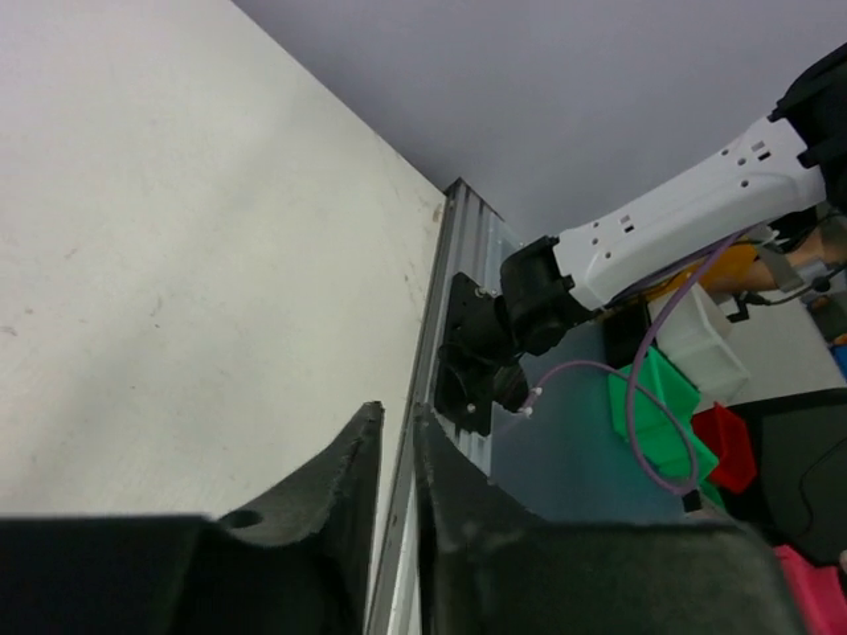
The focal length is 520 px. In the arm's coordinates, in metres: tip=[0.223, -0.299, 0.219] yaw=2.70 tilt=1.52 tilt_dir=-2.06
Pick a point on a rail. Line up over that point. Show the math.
Rail: at (442, 306)
Spot straight below the gripper: (157, 553)
Offset right in the image ≈ 0.218 m
Offset up in the image ≈ 0.293 m
Image right, in the arm's axes = (cos(yaw), sin(yaw)) = (cos(2.70), sin(2.70)) = (-0.904, 0.427)
Image up, in the arm's axes = (-sin(yaw), cos(yaw)) = (-0.427, -0.904)
Move = offset right × image right + offset up × image up = 0.218 × (-0.904, 0.427) + 0.293 × (-0.427, -0.904) = (-0.322, -0.172) m
Target = tip + move = (0.223, -0.299) + (-0.322, -0.172) = (-0.099, -0.471) m
Length of the move = √((-0.322)² + (-0.172)²) = 0.365 m
Lined up to begin with (within 0.02 m)? 0.365 ≥ 0.02, so no
